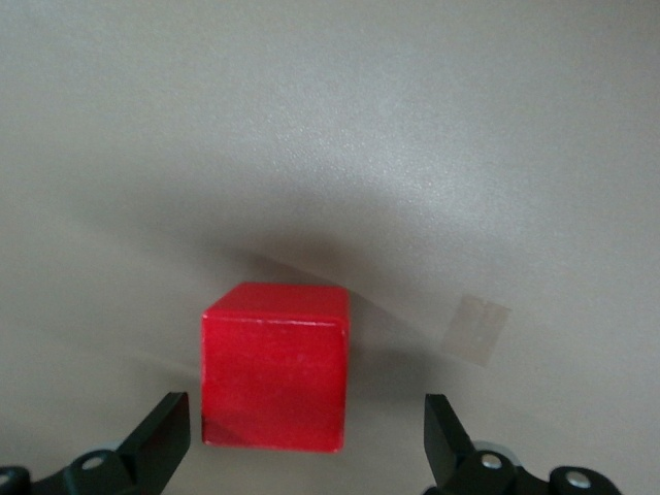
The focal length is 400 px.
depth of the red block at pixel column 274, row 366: 0.132 m
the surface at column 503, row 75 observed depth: 0.164 m
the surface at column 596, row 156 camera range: 0.168 m
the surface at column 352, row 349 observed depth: 0.182 m
